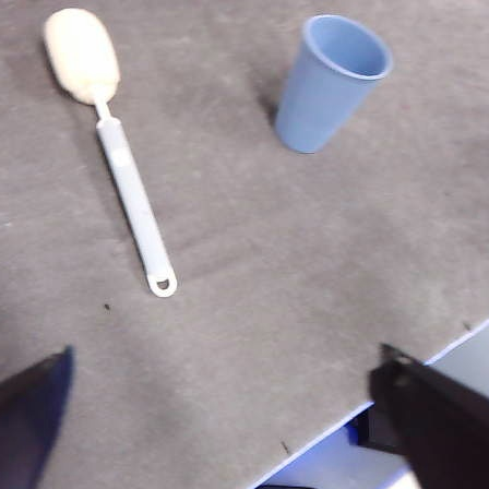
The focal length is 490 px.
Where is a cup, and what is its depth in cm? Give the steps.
Location: (317, 93)
Opposite edges: (296, 59), (354, 110)
Size in pixels = √((354 - 296)² + (110 - 59)²) = 77 px
True size ≈ 6.9 cm
Depth = focal length × true size / size in pixels = 490 × 6.9 / 77 = 43.9 cm
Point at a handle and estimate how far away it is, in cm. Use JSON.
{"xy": [129, 185], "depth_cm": 39.1}
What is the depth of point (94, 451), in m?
0.302
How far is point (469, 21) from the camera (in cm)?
76.3
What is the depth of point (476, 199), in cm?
54.7
